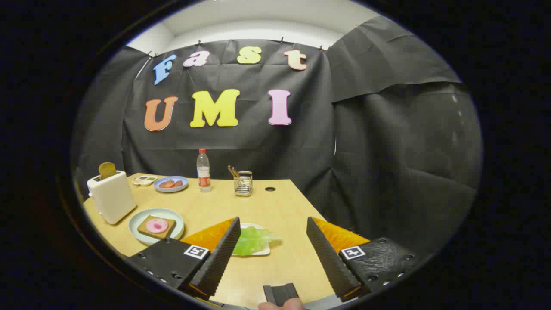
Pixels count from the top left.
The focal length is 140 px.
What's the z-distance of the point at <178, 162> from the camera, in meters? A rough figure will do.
It's roughly 0.82 meters from the lens.
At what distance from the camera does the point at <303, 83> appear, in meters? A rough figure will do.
The depth is 0.93 meters.
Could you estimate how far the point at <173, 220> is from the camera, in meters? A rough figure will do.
Estimated at 0.27 meters.
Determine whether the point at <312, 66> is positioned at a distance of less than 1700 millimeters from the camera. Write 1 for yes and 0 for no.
1
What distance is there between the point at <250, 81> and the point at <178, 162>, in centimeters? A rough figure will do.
My estimate is 87 centimeters.
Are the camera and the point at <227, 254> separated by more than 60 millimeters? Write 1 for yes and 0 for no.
1
